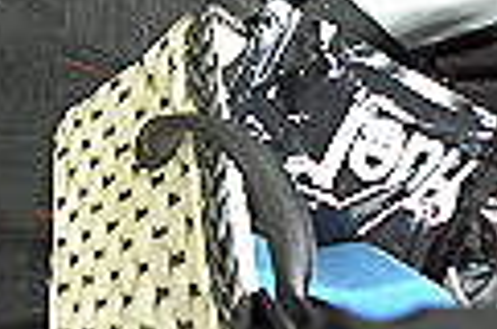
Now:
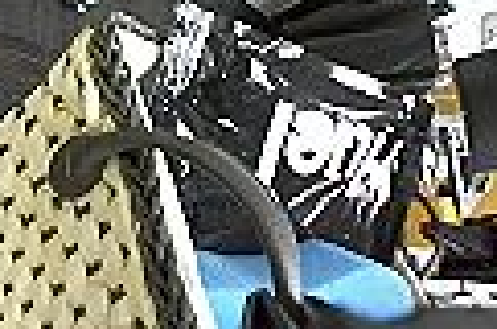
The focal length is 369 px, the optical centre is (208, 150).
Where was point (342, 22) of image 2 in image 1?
out of view
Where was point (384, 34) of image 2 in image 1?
out of view
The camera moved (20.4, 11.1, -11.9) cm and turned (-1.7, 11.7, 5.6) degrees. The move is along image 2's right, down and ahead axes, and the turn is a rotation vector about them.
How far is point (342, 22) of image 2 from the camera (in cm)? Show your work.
Same point in image 1: out of view, so can't triangulate
Estimated depth ≈ 154.7 cm
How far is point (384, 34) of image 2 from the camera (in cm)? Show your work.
Same point in image 1: out of view, so can't triangulate
Estimated depth ≈ 139.0 cm
